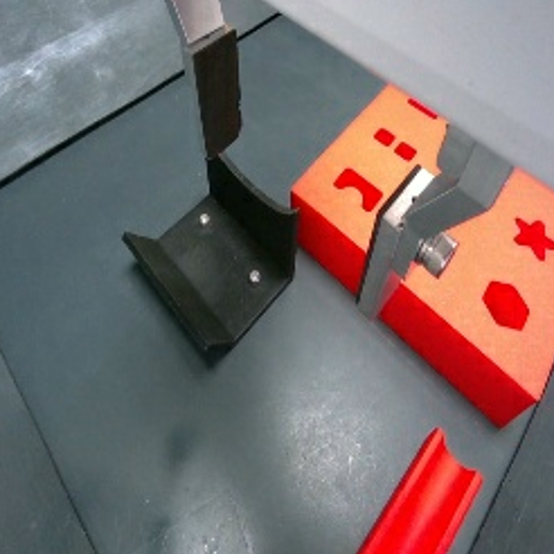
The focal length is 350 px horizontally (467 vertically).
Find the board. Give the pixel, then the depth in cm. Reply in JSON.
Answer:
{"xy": [474, 269], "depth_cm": 29.4}

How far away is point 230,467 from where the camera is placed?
268 millimetres

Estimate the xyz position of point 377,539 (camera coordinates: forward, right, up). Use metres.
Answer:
(0.231, 0.066, -0.130)

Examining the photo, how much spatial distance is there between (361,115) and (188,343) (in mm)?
253

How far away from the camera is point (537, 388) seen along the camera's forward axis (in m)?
0.25

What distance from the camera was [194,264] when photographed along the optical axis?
1.116 ft

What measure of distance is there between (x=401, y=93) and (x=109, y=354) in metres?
0.37

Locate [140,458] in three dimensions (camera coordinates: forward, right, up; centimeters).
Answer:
(26.8, -10.5, -10.5)

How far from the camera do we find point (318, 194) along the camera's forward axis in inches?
12.85

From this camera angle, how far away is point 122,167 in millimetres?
405

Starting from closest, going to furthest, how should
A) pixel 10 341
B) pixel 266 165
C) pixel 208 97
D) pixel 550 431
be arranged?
pixel 208 97, pixel 550 431, pixel 10 341, pixel 266 165

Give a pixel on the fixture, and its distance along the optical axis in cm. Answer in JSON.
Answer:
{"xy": [217, 262], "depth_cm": 34.2}

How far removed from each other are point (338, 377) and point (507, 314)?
14.5 cm

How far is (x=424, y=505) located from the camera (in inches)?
9.73

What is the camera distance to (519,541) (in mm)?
231

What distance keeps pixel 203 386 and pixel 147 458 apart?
0.193ft

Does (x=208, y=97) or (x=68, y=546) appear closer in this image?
(x=208, y=97)

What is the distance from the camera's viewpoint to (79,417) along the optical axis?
280 millimetres

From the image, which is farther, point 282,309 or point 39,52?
point 39,52
